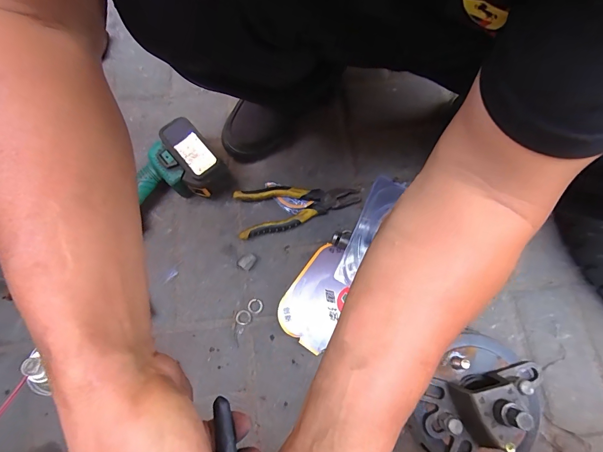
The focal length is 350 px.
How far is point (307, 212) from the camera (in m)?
0.538
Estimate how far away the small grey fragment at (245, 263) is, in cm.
53.1
